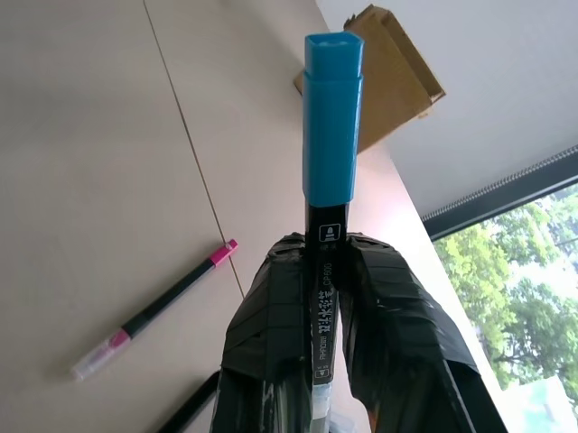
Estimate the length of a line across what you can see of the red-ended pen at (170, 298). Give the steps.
True size ≈ 14.5 cm
Edge pixels: (75, 376), (237, 244)
Size in pixels = sqrt((237 - 75)^2 + (376 - 244)^2) = 209 px
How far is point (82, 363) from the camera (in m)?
0.201
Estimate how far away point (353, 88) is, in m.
0.071
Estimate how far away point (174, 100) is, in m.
0.336
